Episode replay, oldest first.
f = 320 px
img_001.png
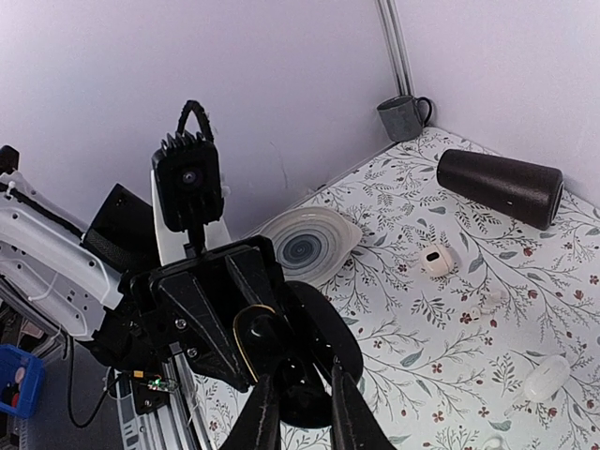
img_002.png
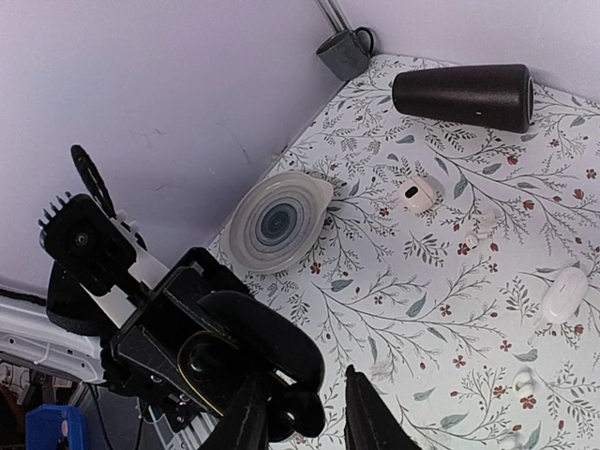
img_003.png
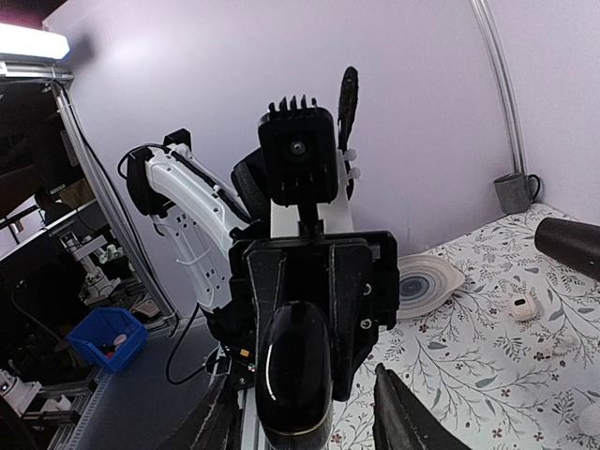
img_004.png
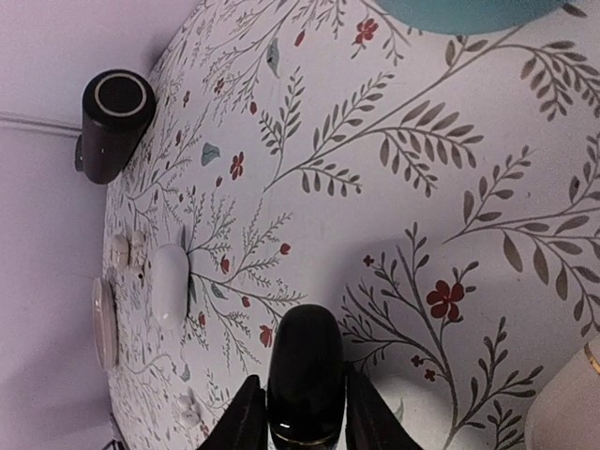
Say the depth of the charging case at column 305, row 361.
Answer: About 8.3cm.
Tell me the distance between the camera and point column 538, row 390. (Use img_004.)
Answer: About 6.3cm.
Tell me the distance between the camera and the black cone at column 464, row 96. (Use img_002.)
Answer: About 37.5cm.
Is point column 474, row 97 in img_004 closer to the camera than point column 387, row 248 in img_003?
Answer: Yes.
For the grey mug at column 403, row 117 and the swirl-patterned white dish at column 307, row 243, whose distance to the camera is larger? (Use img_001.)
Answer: The grey mug.
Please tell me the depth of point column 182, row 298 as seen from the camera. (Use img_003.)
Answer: About 80.5cm.
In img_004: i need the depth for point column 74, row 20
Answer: About 29.3cm.
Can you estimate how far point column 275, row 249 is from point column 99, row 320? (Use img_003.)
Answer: About 93.0cm.
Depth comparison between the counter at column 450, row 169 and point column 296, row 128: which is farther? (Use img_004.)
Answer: Point column 296, row 128.
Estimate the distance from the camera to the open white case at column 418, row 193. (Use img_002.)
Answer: About 40.0cm.
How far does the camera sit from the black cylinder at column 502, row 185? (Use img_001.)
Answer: About 41.6cm.
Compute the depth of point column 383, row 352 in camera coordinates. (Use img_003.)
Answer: About 49.0cm.
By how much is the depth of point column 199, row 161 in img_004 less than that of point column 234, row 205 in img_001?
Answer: 44.2cm.
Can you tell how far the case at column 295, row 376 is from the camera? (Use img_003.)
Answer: About 8.5cm.
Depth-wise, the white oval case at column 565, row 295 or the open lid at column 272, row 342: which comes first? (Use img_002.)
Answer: The open lid.
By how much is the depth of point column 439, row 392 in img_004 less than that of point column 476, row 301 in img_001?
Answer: 29.6cm.
